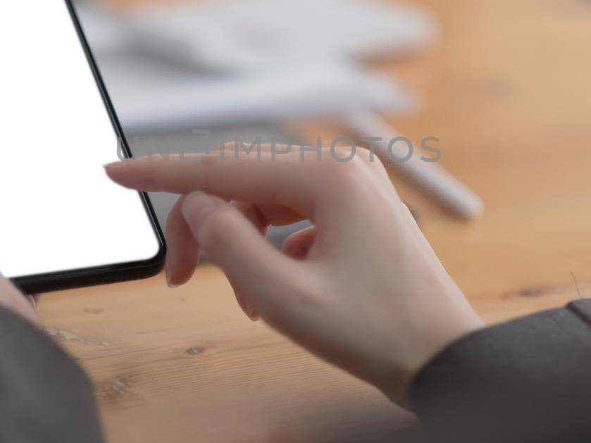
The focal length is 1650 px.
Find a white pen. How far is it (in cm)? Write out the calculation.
Location: (415, 166)
Edge pixels: (345, 115), (479, 213)
Apparent span = √((479 − 345)² + (213 − 115)²) = 166 px
Physical span ≈ 8.6 cm
Depth = focal length × physical span / apparent span = 1650 × 8.6 / 166 = 85.5 cm
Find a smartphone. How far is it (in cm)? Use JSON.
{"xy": [15, 112], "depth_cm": 69.2}
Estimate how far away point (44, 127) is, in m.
0.69
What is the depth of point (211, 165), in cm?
62.4
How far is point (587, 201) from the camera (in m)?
0.84
